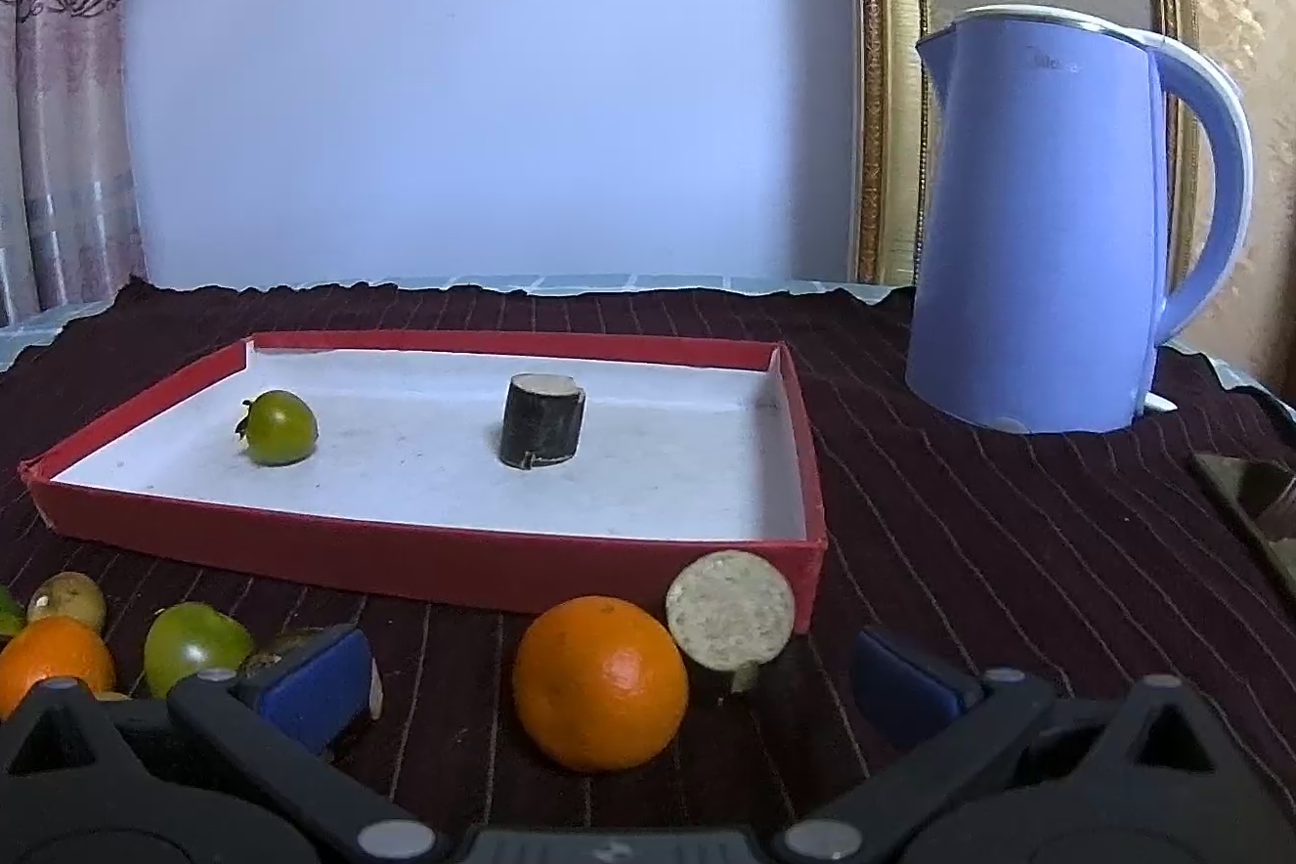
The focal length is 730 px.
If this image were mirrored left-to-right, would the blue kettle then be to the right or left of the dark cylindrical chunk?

Left.

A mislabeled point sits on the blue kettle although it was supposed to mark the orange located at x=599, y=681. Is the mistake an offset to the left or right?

Right.

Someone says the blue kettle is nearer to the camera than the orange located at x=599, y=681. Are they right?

No.

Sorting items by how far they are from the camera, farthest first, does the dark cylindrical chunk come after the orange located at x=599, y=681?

No.

